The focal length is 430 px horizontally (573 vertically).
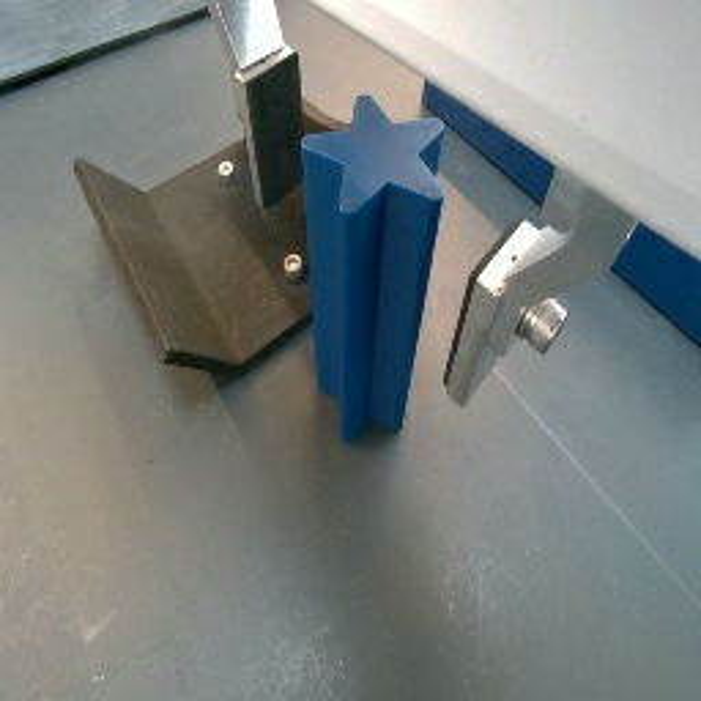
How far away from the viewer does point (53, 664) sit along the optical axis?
0.505ft

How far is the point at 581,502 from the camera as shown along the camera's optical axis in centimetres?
17.9

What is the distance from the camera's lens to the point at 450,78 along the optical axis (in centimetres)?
8.0

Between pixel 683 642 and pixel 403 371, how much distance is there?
4.97 inches

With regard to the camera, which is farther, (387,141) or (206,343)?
(206,343)

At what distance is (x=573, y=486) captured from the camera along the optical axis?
183 millimetres

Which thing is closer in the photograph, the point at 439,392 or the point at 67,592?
the point at 67,592

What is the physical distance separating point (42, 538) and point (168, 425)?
0.06 m

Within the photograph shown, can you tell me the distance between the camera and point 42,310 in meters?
0.23

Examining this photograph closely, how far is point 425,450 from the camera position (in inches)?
7.50

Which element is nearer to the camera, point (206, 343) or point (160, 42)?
point (206, 343)

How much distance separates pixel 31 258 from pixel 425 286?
23.4 cm

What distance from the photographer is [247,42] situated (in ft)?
0.49

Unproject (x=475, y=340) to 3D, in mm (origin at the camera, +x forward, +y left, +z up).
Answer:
(125, -39, 2)

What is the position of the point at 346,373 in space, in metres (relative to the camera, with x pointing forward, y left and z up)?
(0.159, -0.001, -0.007)

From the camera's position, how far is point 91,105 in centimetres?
31.4

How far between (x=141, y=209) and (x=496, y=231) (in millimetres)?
205

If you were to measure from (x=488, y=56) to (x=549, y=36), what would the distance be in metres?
0.01

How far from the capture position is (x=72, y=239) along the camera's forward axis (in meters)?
0.25

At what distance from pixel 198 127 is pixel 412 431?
22.4 centimetres

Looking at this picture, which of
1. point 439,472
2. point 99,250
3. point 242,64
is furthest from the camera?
point 99,250

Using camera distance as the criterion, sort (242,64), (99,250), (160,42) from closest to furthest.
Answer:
(242,64) → (99,250) → (160,42)

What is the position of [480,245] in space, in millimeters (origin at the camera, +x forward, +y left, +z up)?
(247, -80, 46)
